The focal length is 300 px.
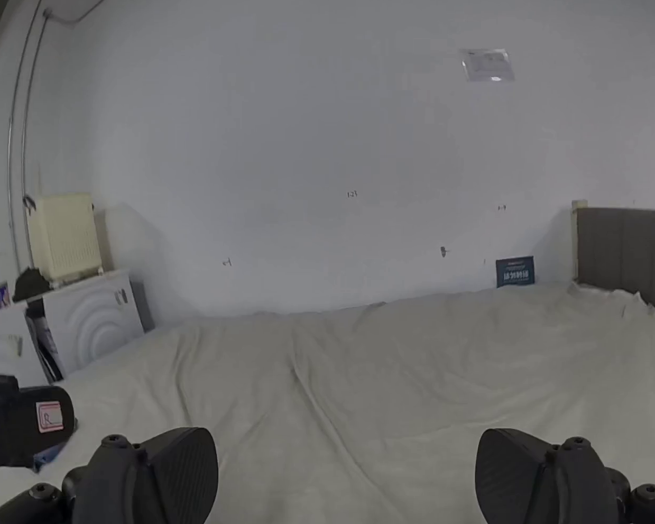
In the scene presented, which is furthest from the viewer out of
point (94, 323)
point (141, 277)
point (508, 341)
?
point (141, 277)

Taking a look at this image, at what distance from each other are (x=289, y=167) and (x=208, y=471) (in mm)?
1285

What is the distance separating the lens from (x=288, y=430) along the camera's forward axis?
18.88 inches

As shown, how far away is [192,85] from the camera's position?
1.304 m

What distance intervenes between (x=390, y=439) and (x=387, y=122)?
113.3 centimetres

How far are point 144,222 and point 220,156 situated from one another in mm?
606

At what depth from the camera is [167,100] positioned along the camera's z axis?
53.08 inches

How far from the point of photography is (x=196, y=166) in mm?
1365

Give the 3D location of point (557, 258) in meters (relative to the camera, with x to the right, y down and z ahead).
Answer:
(0.981, -0.041, 1.039)

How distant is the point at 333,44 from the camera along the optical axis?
1.129m

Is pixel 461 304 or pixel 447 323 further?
pixel 461 304

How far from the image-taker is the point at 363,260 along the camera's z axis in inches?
49.05

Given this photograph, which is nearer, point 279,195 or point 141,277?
point 279,195

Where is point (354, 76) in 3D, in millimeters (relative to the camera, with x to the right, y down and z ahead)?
(103, -794, 1138)

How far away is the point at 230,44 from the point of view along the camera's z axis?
1.226m

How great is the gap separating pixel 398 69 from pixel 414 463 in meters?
1.341

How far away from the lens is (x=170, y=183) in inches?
55.69

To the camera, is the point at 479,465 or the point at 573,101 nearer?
the point at 479,465

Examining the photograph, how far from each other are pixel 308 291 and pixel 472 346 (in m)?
0.798

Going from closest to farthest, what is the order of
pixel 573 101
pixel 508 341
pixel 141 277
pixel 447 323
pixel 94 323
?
pixel 508 341 → pixel 447 323 → pixel 573 101 → pixel 94 323 → pixel 141 277

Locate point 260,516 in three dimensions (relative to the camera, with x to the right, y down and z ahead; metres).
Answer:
(-0.095, 0.332, 0.296)

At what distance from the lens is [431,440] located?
15.36 inches

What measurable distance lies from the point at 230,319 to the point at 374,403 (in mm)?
932
